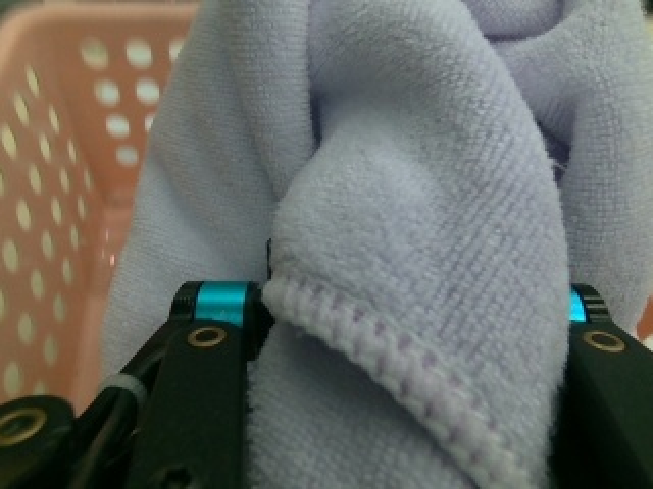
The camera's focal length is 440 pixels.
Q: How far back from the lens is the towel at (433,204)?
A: about 6.7 centimetres
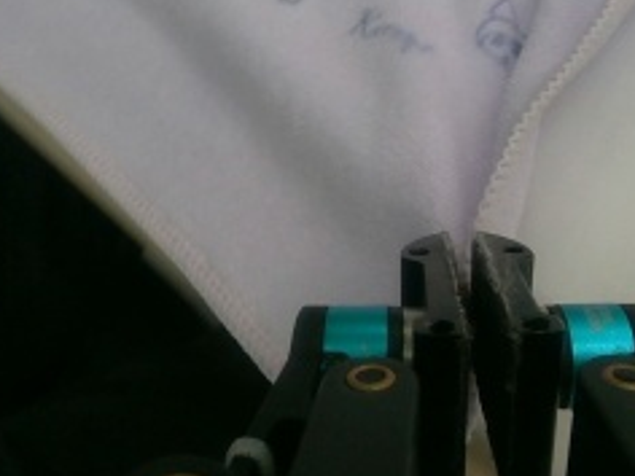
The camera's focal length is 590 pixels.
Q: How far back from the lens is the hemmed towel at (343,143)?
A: about 15.2 centimetres
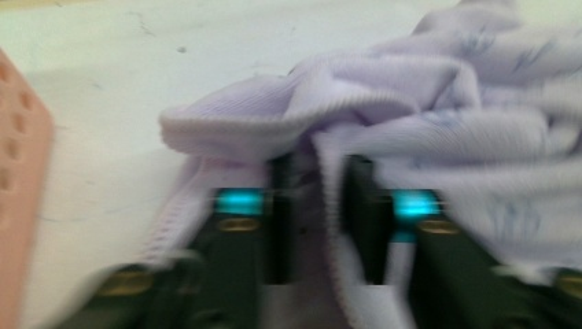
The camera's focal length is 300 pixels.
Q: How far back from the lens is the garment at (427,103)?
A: about 13.7 centimetres
